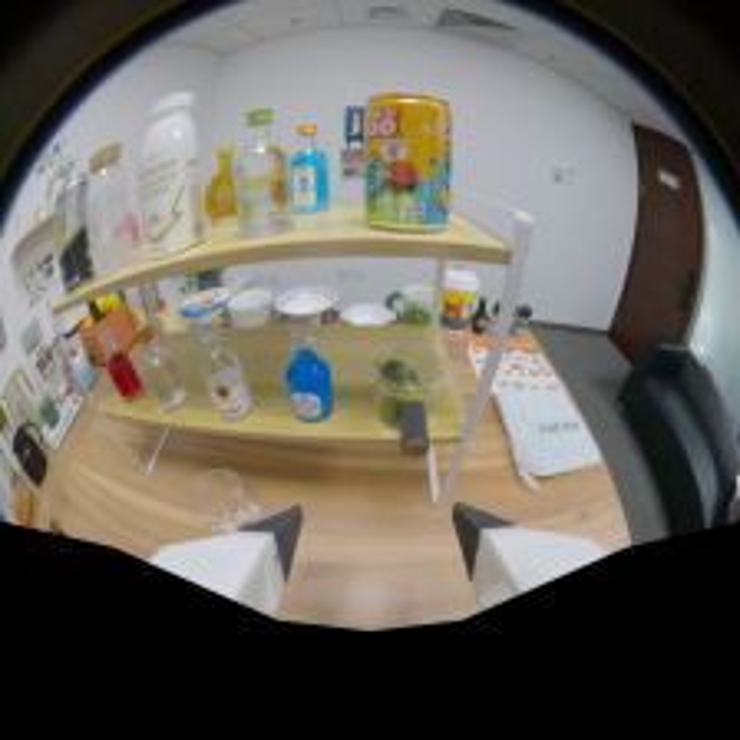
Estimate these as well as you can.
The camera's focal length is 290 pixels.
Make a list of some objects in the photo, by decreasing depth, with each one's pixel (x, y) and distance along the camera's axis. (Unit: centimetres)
white bowl: [361, 315]; 70.5 cm
white bowl: [302, 302]; 65.7 cm
glass pot with handle: [414, 305]; 63.5 cm
clear drinking glass: [222, 500]; 27.0 cm
clear glass bottle: [160, 374]; 24.3 cm
blue liquid bottle: [308, 374]; 23.5 cm
clear glass bottle: [222, 371]; 23.1 cm
clear glass bottle: [222, 193]; 22.8 cm
blue liquid bottle: [308, 170]; 21.1 cm
two-tier wooden shelf rack: [338, 232]; 16.0 cm
clear glass bottle: [265, 206]; 15.1 cm
yellow tin can: [407, 133]; 11.6 cm

